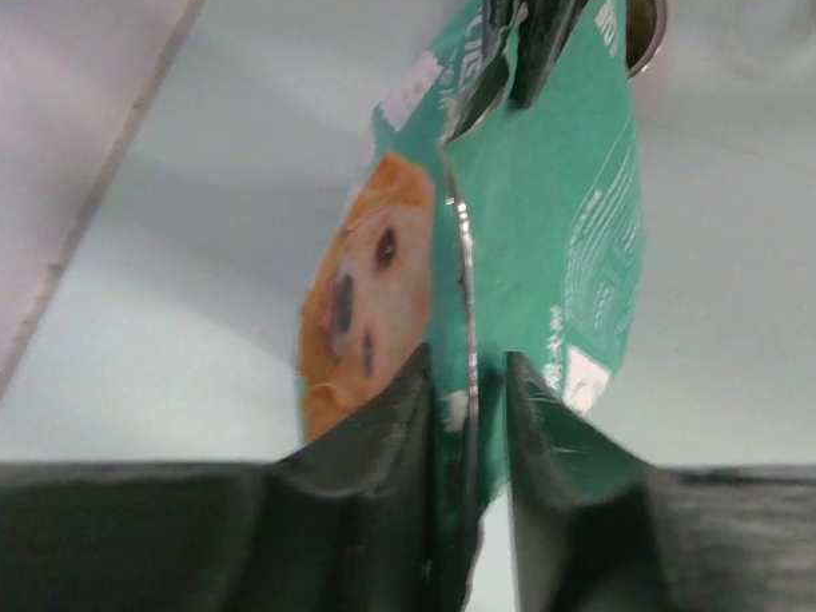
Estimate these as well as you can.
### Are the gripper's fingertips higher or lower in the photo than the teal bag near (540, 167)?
lower

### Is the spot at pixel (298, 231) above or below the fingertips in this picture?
above

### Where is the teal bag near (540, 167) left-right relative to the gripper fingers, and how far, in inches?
0.8 inches right

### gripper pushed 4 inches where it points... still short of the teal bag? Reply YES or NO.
NO

